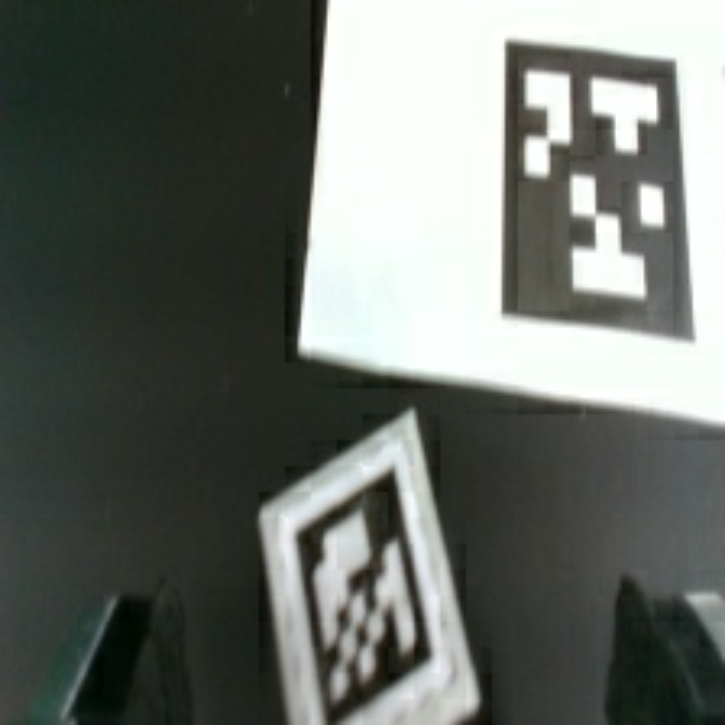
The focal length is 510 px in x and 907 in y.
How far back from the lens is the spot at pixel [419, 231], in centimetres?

I'd say 13.7 cm.

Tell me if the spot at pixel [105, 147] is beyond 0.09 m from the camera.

Yes.

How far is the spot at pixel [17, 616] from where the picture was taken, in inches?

Its depth is about 4.8 in.

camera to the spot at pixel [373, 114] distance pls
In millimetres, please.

145 mm.

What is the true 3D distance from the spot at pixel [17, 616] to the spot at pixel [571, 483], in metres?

approx 0.133 m

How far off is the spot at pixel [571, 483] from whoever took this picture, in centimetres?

The depth is 12.2 cm.

